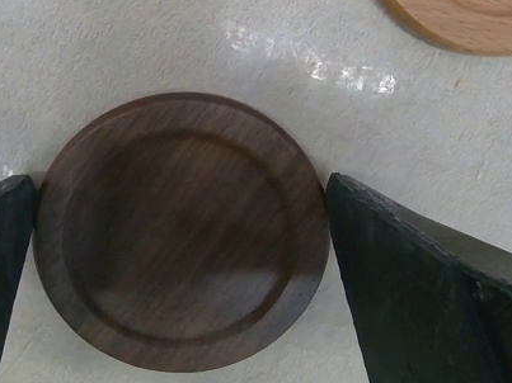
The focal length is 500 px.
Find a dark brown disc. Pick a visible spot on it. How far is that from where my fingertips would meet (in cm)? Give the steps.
Where the fingertips would meet: at (180, 187), depth ≈ 14.9 cm
Dark brown disc: at (182, 240), depth ≈ 14.9 cm
Ahead = object depth - fingertip depth = 14.9 - 14.9 = 0.0 cm
Right of the fingertips ≈ 0.0 cm
Down from the fingertips ≈ 1.6 cm
Total distance = sqrt(ahead^2 + right^2 + down^2) = sqrt(0.0^2 + 0.0^2 + 1.6^2) = 1.6 cm
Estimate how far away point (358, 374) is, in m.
0.169
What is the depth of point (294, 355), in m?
0.167
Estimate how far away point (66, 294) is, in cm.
15.1
